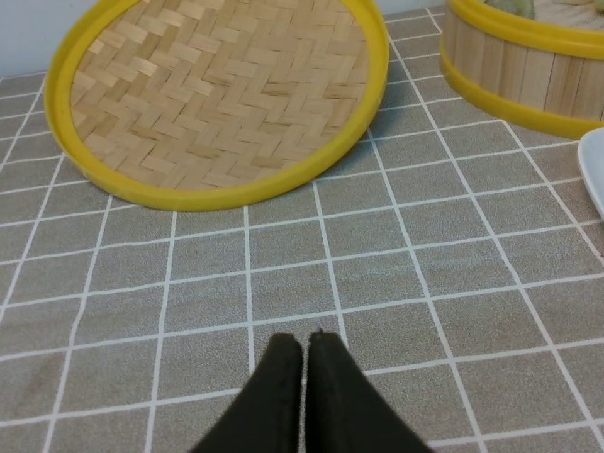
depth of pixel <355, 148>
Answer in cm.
41.7cm

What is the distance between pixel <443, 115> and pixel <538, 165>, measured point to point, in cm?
8.8cm

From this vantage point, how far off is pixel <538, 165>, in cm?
37.8cm

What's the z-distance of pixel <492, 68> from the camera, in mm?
411mm

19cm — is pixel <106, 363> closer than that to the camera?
nope

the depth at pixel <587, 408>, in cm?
24.7cm

